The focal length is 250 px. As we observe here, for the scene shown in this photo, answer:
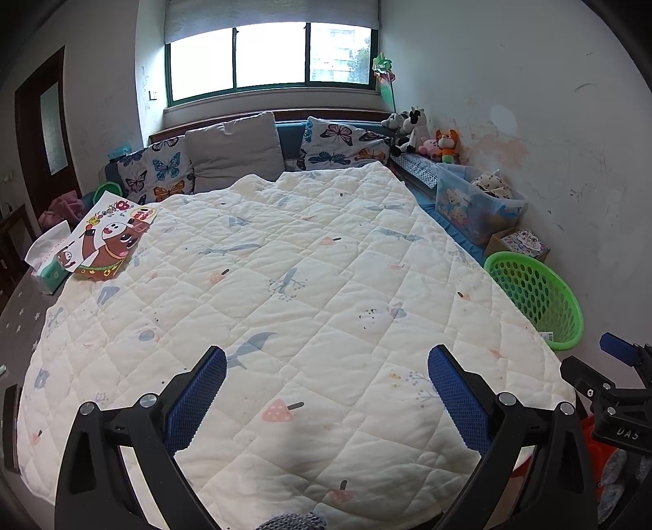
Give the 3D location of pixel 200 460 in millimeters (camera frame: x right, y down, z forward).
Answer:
(-106, 156, 151)

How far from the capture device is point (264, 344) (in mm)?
250

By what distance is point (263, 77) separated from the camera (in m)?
1.738

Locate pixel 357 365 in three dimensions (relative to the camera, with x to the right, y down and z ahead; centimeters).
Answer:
(3.1, 8.6, 23.4)

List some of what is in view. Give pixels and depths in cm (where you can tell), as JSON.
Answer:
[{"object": "tissue box", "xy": [49, 261]}, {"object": "cartoon picture book", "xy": [108, 238]}, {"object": "blanket", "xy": [265, 285], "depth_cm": 31.7}, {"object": "clear storage bin", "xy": [476, 199]}]

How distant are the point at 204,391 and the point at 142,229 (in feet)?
1.680

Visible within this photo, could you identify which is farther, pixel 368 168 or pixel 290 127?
pixel 290 127

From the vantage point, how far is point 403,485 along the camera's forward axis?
0.142 m

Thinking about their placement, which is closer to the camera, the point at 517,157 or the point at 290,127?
the point at 517,157

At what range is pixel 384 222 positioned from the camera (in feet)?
1.469

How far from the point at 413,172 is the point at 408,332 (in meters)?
1.407

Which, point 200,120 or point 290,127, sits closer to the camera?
point 290,127

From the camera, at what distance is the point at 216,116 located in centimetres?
173.6

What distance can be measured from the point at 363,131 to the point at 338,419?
1.693m

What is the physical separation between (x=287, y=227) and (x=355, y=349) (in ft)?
0.846

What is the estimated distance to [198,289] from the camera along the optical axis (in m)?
0.311

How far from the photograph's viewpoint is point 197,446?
16.2 cm

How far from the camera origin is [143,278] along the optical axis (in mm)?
327
